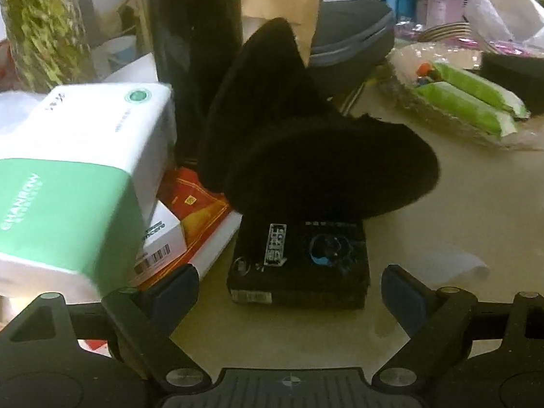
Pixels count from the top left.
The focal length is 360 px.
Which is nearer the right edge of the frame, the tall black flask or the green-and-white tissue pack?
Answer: the tall black flask
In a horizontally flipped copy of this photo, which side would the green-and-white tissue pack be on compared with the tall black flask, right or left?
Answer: right
